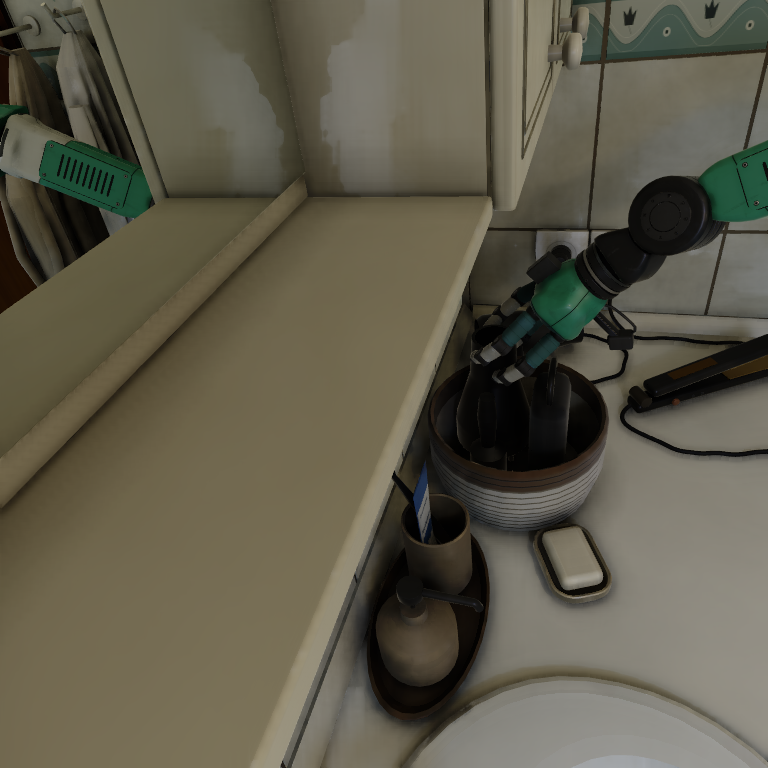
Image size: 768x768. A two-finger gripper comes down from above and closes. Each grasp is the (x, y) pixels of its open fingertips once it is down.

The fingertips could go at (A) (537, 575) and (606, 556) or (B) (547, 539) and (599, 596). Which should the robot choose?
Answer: A

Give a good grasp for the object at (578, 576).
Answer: [[532, 570], [608, 555]]

